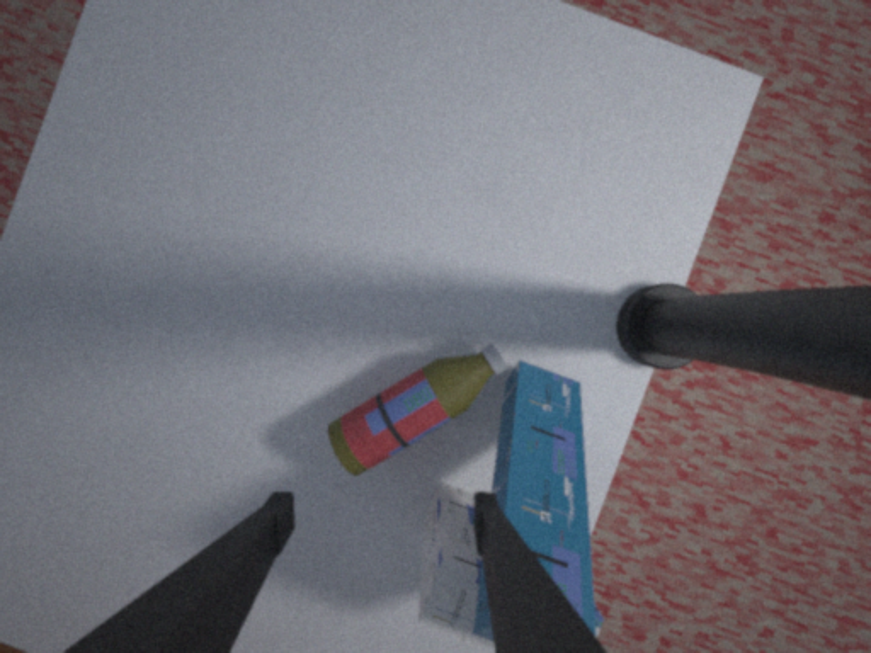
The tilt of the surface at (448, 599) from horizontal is 0°.
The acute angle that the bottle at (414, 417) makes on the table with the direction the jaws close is 31°.
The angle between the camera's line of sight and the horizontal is 89°.
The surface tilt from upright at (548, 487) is 43°.
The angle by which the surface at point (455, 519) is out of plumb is 0°.
